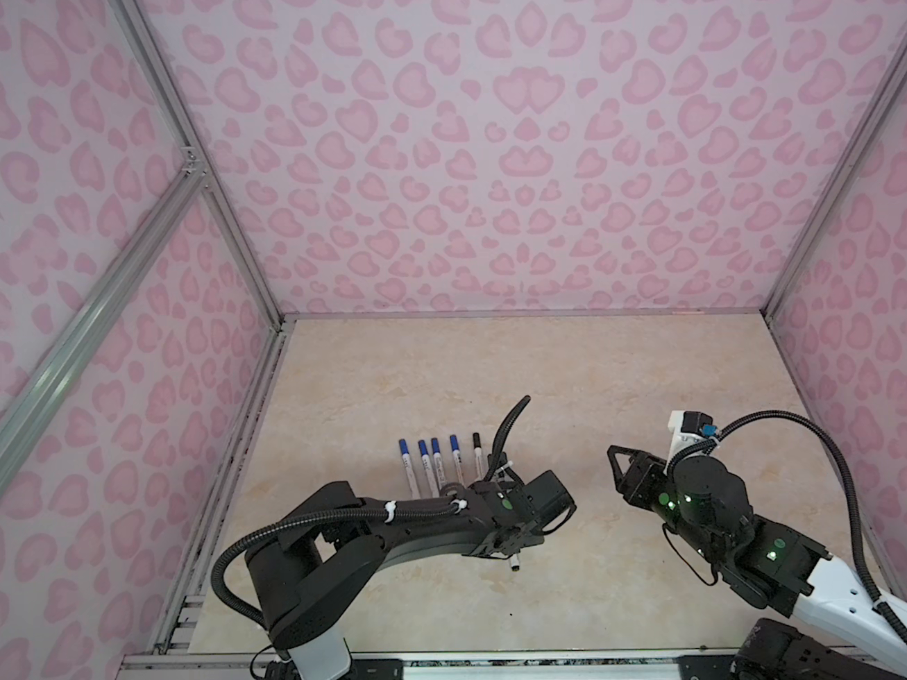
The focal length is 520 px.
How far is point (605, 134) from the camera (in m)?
0.94
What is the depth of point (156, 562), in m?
0.85
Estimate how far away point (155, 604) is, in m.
0.85
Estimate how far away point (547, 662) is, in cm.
78.0
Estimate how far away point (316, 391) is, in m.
1.10
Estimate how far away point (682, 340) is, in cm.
119.5
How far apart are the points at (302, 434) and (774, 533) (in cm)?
83.0
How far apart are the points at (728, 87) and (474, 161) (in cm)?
45.7
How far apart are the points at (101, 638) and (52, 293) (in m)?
0.48
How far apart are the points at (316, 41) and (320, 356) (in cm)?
61.8
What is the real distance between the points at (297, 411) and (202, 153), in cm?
51.0
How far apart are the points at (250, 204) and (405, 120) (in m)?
0.37
